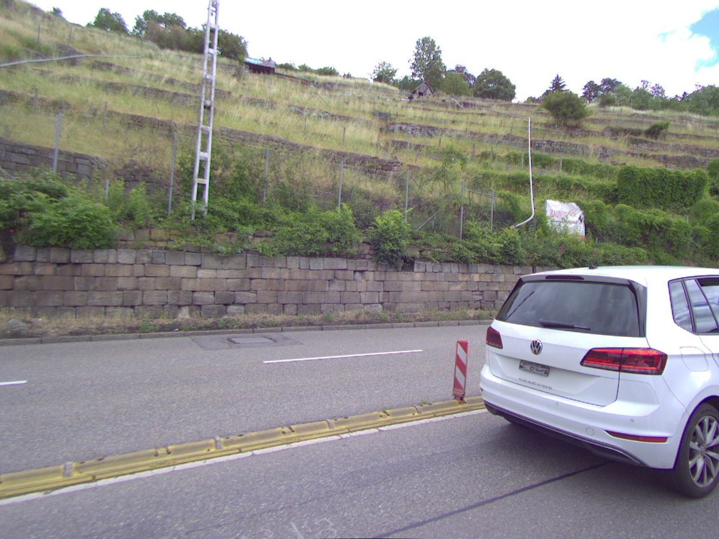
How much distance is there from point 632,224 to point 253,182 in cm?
1544

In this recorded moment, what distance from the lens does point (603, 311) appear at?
2.73 meters

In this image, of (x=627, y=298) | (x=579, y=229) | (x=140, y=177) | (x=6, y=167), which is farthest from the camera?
(x=579, y=229)

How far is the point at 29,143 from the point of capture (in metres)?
11.3

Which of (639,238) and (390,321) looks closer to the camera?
(390,321)

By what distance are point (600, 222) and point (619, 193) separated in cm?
504

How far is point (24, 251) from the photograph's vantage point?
8.76m

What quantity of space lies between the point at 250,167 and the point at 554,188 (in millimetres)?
16212

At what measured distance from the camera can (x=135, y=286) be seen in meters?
9.62

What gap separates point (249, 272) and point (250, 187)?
2.59m

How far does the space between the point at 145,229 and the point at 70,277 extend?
1.73 m

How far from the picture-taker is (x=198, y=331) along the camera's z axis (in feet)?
30.9

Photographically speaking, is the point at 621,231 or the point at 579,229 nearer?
the point at 579,229

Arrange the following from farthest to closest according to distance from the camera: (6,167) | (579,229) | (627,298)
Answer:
(579,229) → (6,167) → (627,298)

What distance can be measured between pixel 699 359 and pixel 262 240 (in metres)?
9.51

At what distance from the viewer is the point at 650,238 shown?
18.5 meters

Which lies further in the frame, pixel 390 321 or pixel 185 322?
pixel 390 321

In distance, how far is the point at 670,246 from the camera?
19094 millimetres

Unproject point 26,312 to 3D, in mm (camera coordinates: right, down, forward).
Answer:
(-6392, 793, 8693)

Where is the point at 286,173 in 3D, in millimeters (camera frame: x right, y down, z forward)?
(-2082, -2655, 12778)

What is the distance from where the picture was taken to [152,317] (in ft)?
31.6

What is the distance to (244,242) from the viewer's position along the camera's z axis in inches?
427

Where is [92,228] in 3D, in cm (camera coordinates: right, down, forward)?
(-547, -80, 926)
